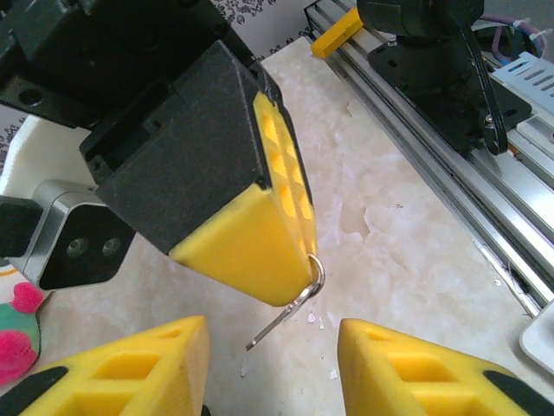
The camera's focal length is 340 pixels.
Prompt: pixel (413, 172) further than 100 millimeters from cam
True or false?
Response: true

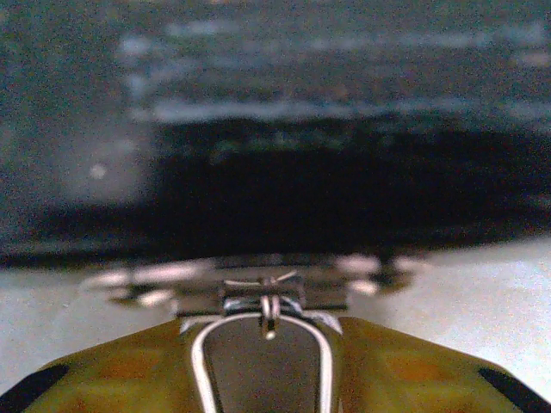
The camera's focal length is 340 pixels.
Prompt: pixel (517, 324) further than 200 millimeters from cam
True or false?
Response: false

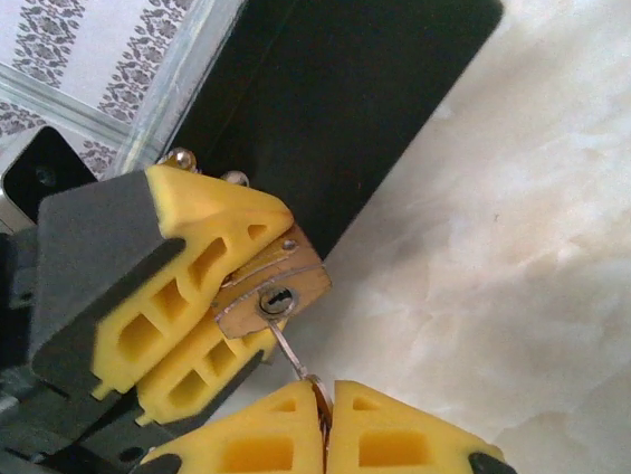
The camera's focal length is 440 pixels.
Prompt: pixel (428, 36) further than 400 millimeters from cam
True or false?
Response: false

